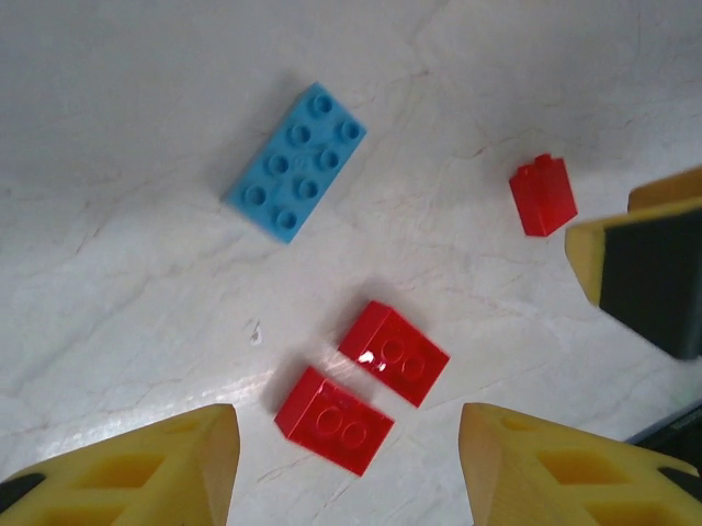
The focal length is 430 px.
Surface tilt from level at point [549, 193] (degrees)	1
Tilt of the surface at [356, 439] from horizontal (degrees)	4
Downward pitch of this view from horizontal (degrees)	63
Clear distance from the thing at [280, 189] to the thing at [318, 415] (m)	0.06
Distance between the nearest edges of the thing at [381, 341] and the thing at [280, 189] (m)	0.06
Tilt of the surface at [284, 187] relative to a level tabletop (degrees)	0
